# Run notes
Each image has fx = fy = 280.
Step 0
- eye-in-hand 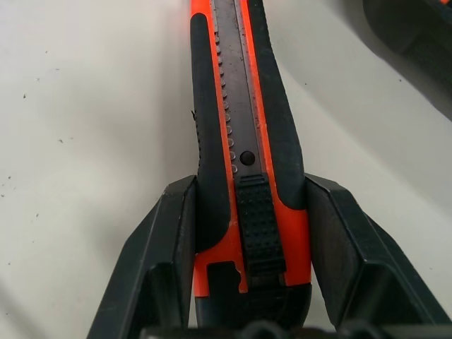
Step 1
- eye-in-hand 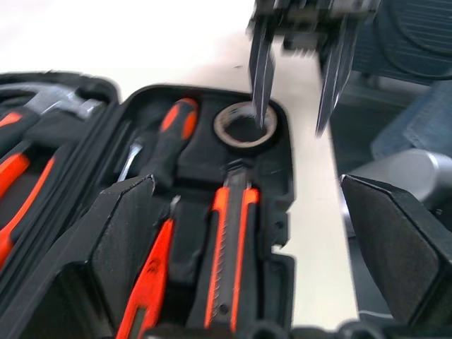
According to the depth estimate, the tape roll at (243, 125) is 23.4 centimeters from the camera.
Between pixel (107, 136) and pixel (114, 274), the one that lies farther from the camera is pixel (107, 136).
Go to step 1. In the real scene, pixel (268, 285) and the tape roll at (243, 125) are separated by 12.9 centimeters, point to point.
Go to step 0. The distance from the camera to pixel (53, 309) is 9.3 centimeters.
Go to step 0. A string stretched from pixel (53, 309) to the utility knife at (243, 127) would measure 8.9 centimeters.
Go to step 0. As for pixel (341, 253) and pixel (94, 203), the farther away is pixel (94, 203).
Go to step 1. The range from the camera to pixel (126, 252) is 7.6 centimeters.
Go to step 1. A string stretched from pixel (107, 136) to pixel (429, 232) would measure 20.6 centimeters.
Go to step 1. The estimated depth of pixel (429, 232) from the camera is 6.4 centimeters.
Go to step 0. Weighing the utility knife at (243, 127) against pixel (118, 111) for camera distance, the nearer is the utility knife at (243, 127).
